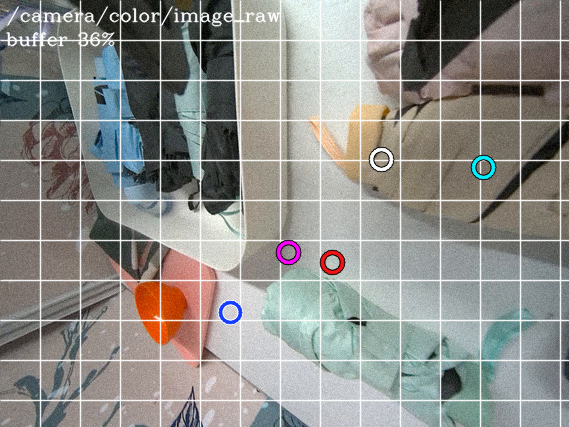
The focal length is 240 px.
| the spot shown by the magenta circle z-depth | 28.5 cm |
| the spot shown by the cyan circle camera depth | 12.6 cm |
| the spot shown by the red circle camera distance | 25.1 cm |
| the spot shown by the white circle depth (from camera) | 16.5 cm |
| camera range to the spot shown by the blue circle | 39.3 cm |
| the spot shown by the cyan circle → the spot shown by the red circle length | 15.5 cm |
